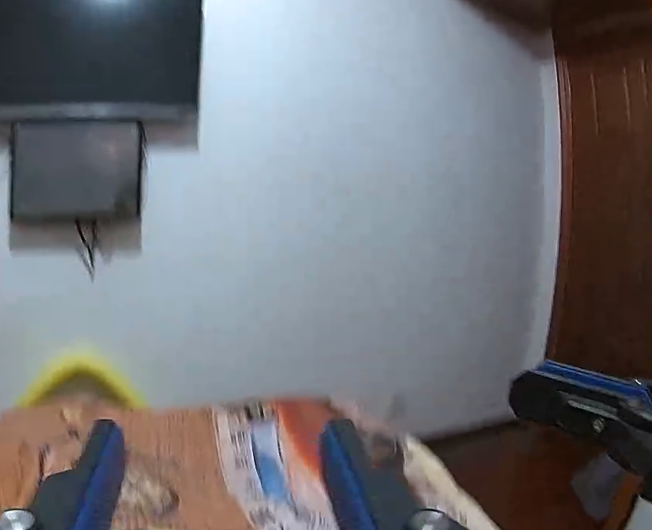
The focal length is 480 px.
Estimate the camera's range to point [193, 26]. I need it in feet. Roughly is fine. I'd estimate 4 feet.
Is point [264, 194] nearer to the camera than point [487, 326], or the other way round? The nearer one is point [264, 194].
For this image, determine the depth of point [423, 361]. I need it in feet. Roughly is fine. 6 feet from the camera.
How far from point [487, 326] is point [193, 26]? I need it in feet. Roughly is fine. ~6 feet
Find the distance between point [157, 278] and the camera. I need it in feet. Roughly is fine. The camera is 5 feet from point [157, 278].
